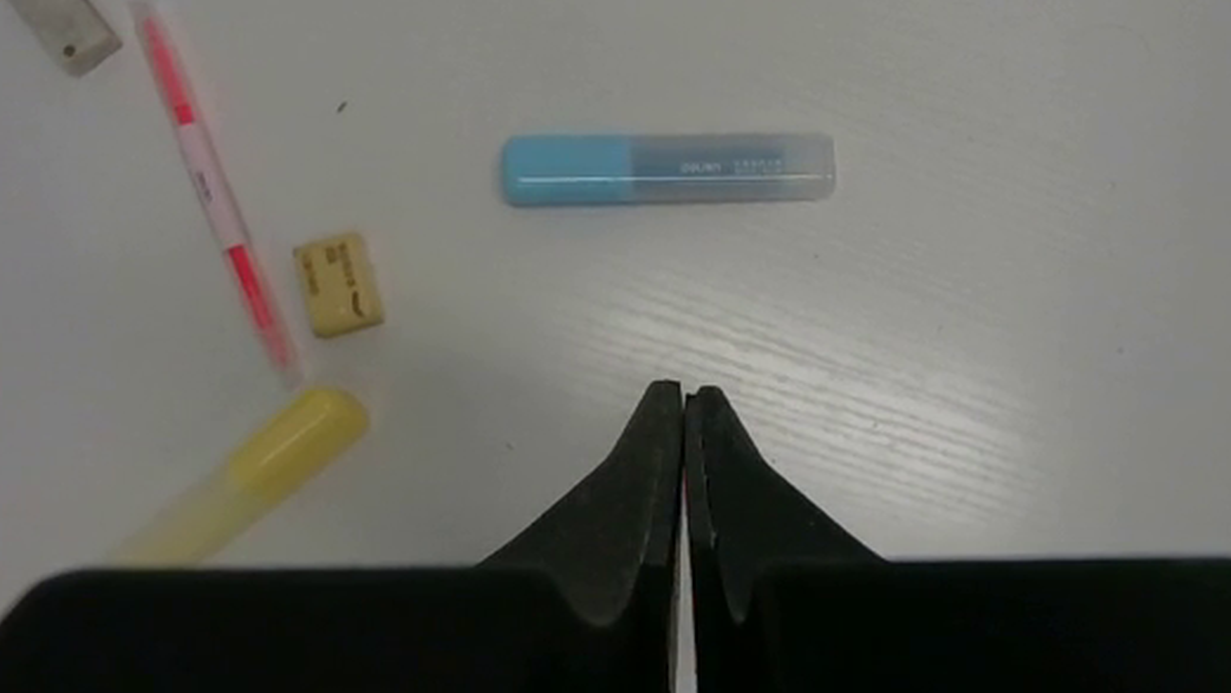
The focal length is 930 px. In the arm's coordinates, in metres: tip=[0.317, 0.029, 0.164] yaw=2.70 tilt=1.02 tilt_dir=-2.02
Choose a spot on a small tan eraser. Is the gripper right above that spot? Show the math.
Small tan eraser: at (339, 287)
Where the gripper would land: (676, 415)
Offset right in the image: about -0.115 m
Offset up in the image: about 0.043 m
Image right, in the arm's axes = (cos(yaw), sin(yaw)) = (cos(2.70), sin(2.70)) = (-0.904, 0.427)
Image up, in the arm's axes = (-sin(yaw), cos(yaw)) = (-0.427, -0.904)
Move = offset right * image right + offset up * image up = -0.115 * (-0.904, 0.427) + 0.043 * (-0.427, -0.904) = (0.086, -0.088) m
New position = tip + move = (0.317, 0.029) + (0.086, -0.088) = (0.403, -0.059) m
Distance to move = sqrt(0.086^2 + (-0.088)^2) = 0.123 m
Lined up (within 0.02 m)? 0.123 >= 0.02, so no
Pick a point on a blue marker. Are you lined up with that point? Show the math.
Blue marker: at (549, 169)
Where the gripper would land: (676, 415)
Offset right in the image: about -0.044 m
Offset up in the image: about 0.083 m
Image right, in the arm's axes = (cos(yaw), sin(yaw)) = (cos(2.70), sin(2.70)) = (-0.904, 0.427)
Image up, in the arm's axes = (-sin(yaw), cos(yaw)) = (-0.427, -0.904)
Move = offset right * image right + offset up * image up = -0.044 * (-0.904, 0.427) + 0.083 * (-0.427, -0.904) = (0.004, -0.094) m
New position = tip + move = (0.317, 0.029) + (0.004, -0.094) = (0.321, -0.065) m
Distance to move = sqrt(0.004^2 + (-0.094)^2) = 0.094 m
Lined up (within 0.02 m)? 0.094 >= 0.02, so no
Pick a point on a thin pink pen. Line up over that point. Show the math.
Thin pink pen: at (197, 150)
Where the gripper would land: (676, 415)
Offset right in the image: about -0.171 m
Offset up in the image: about 0.094 m
Image right, in the arm's axes = (cos(yaw), sin(yaw)) = (cos(2.70), sin(2.70)) = (-0.904, 0.427)
Image up, in the arm's axes = (-sin(yaw), cos(yaw)) = (-0.427, -0.904)
Move = offset right * image right + offset up * image up = -0.171 * (-0.904, 0.427) + 0.094 * (-0.427, -0.904) = (0.114, -0.158) m
New position = tip + move = (0.317, 0.029) + (0.114, -0.158) = (0.431, -0.129) m
Distance to move = sqrt(0.114^2 + (-0.158)^2) = 0.195 m
Lined up already (within 0.02 m)? 0.195 >= 0.02, so no
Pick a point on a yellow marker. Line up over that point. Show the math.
Yellow marker: at (322, 422)
Where the gripper would land: (676, 415)
Offset right in the image: about -0.118 m
Offset up in the image: about -0.003 m
Image right, in the arm's axes = (cos(yaw), sin(yaw)) = (cos(2.70), sin(2.70)) = (-0.904, 0.427)
Image up, in the arm's axes = (-sin(yaw), cos(yaw)) = (-0.427, -0.904)
Move = offset right * image right + offset up * image up = -0.118 * (-0.904, 0.427) + (-0.003) * (-0.427, -0.904) = (0.108, -0.048) m
New position = tip + move = (0.317, 0.029) + (0.108, -0.048) = (0.425, -0.019) m
Distance to move = sqrt(0.108^2 + (-0.048)^2) = 0.118 m
Lined up already (within 0.02 m)? 0.118 >= 0.02, so no
